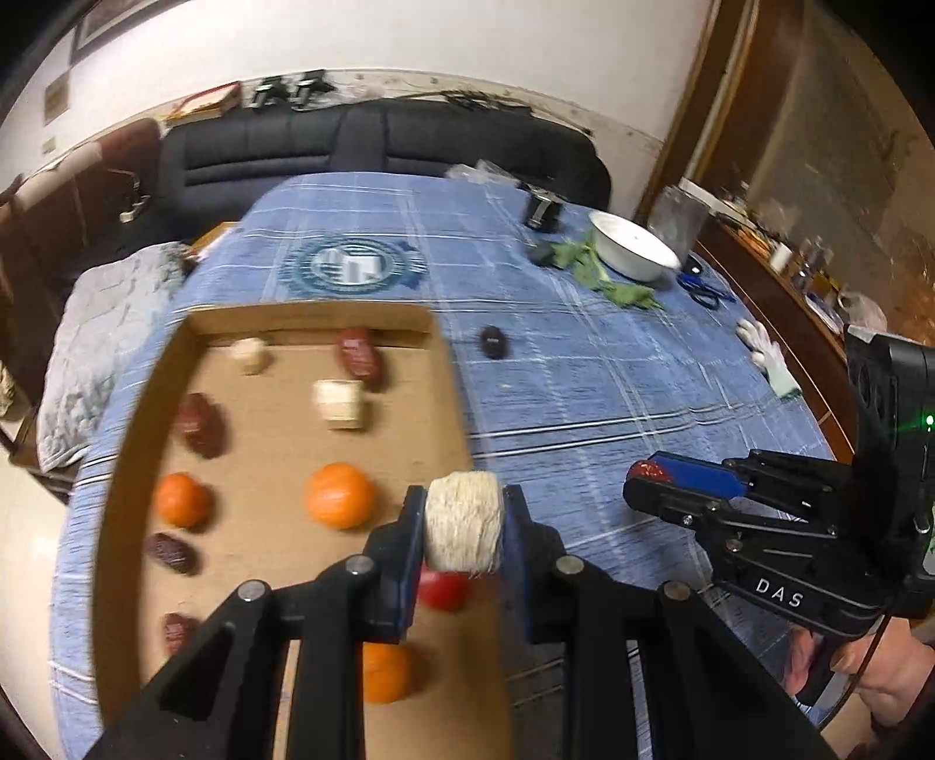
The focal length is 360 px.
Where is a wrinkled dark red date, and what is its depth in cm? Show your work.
Location: (358, 355)
Edge pixels: (344, 367), (377, 351)
Apparent size = sqrt((377 - 344)^2 + (367 - 351)^2) = 37 px
Real size: about 2.4 cm
Distance from the camera = focal length * real size / apparent size = 360 * 2.4 / 37 = 23.4 cm
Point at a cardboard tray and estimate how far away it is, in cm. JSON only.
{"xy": [261, 531], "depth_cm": 16.4}
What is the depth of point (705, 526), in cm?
12.3
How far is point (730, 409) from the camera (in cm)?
31.8
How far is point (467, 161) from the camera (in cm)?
104.6
